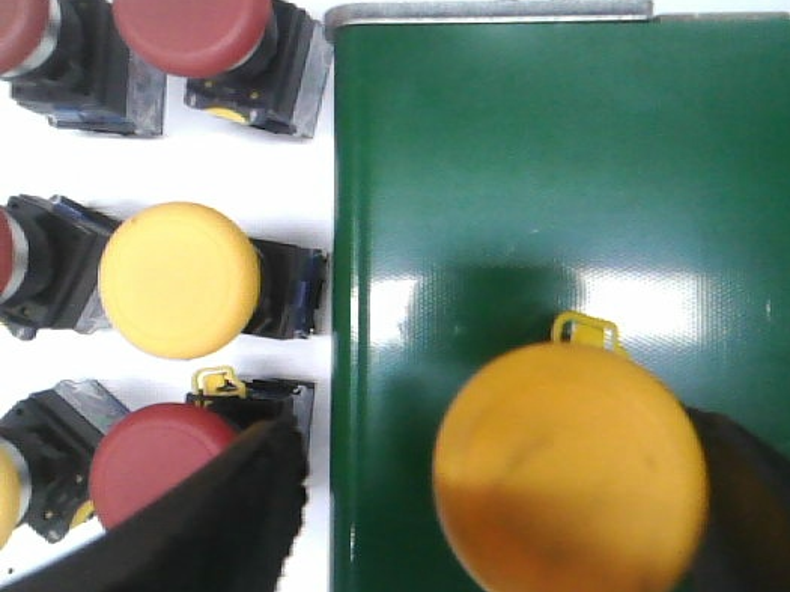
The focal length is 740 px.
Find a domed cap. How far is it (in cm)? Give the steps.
Position in the image: (571, 484)
Opposite edges: (467, 572), (676, 397)
Size in pixels = sqrt((676 - 467)**2 + (572 - 397)**2) = 273 px
Real size ~ 4.1 cm
Distance from the camera = focal length * real size / size in pixels = 740 * 4.1 / 273 = 11.1 cm
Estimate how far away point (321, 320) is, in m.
0.252
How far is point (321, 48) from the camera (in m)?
0.238
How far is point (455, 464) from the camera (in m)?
0.113
